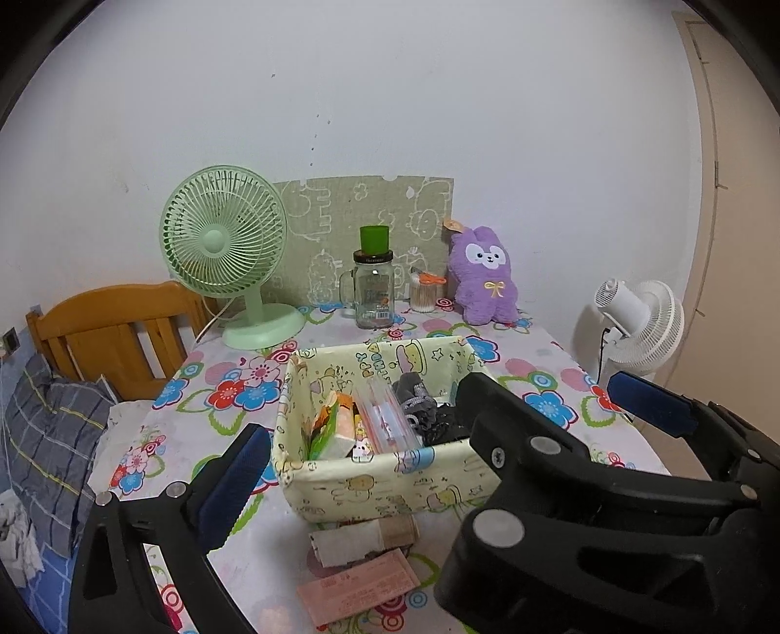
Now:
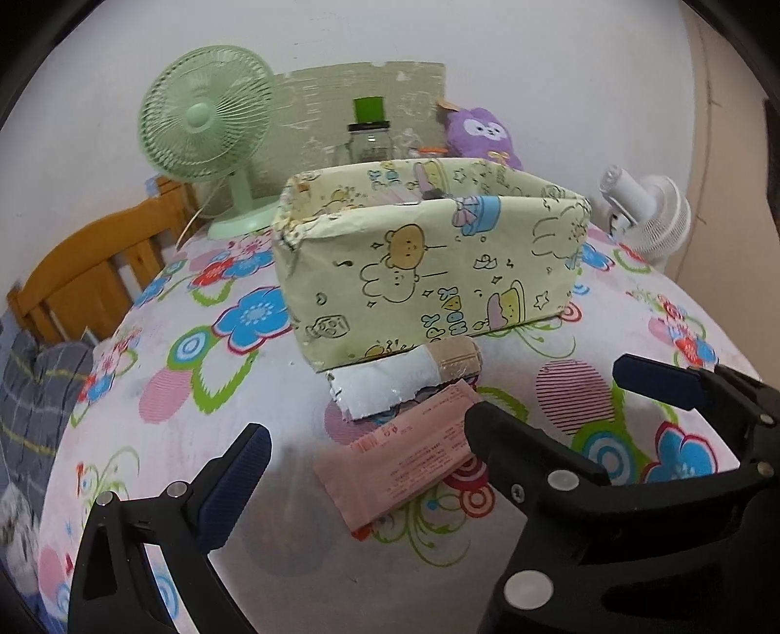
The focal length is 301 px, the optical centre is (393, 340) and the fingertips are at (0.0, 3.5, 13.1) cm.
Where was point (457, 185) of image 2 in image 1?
[433, 363]
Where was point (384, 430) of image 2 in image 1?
[341, 576]
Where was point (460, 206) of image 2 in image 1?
[401, 461]
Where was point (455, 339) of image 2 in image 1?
[401, 517]
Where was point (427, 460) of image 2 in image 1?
[364, 597]
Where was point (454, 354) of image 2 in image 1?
[396, 531]
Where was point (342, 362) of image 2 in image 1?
[321, 522]
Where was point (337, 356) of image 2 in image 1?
[318, 520]
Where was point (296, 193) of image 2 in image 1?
[294, 376]
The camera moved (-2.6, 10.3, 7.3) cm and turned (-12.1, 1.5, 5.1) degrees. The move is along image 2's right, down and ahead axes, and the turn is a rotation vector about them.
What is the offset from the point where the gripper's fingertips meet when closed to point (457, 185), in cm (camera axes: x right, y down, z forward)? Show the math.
Same point in image 1: (433, 363)
Lens distortion: too large to triangulate
Depth by eye ≈ 26.4 cm
Right of the camera ≈ 6.3 cm
Down from the camera ≈ -15.4 cm
Offset = (right, down, depth) − fingertips = (6.3, -15.4, 26.4) − (0.0, 3.5, 13.1) = (6.3, -18.9, 13.3) cm
Between the fingers? no
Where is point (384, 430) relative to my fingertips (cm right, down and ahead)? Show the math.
Same point in image 1: (341, 576)
Lens distortion: too large to triangulate
Depth by eye ≈ 14.2 cm
Right of the camera ≈ -0.4 cm
Down from the camera ≈ 4.4 cm
Offset = (right, down, depth) − fingertips = (-0.4, 4.4, 14.2) − (0.0, 3.5, 13.1) = (-0.4, 0.9, 1.1) cm
Between the fingers? maybe
